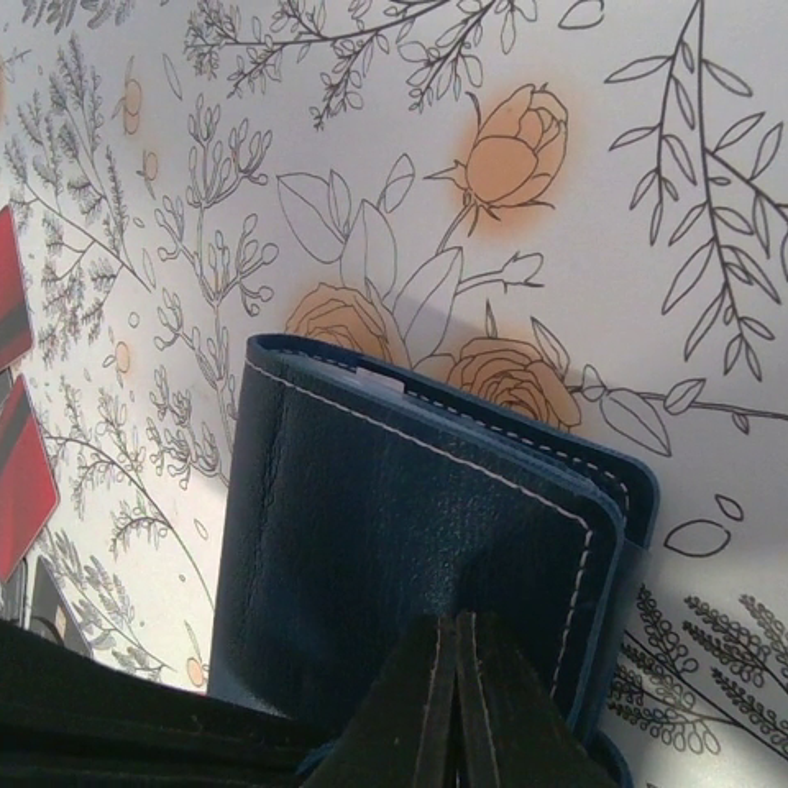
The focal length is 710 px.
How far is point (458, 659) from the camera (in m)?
0.08
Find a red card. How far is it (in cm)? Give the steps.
Pixel: (22, 491)
Edges: (14, 380), (23, 555)
Size in pixels = sqrt((23 - 14)^2 + (555 - 380)^2) = 175 px
Real size ≈ 7.1 cm
Depth = focal length * real size / size in pixels = 710 * 7.1 / 175 = 28.8 cm
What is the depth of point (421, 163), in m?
0.12
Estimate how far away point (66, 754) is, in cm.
8.2
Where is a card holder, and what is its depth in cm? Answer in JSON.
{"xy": [422, 508], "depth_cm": 9.9}
